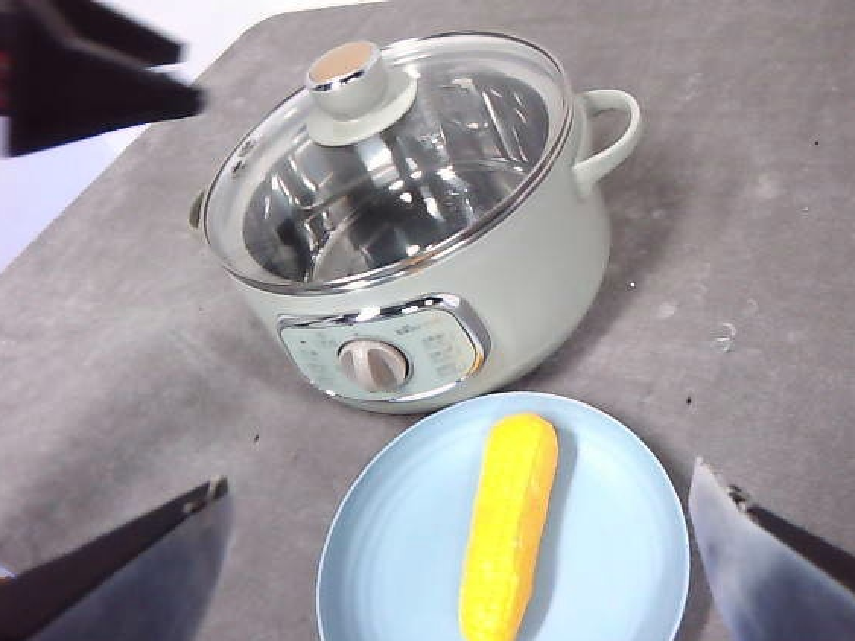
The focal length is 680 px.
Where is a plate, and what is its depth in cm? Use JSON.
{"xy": [607, 562], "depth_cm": 35.6}
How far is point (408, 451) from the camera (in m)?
0.43
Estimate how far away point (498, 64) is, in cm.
45.5
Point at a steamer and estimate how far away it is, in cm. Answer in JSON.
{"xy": [531, 274], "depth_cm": 38.1}
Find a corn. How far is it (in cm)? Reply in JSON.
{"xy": [511, 524], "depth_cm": 35.2}
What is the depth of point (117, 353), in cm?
61.4
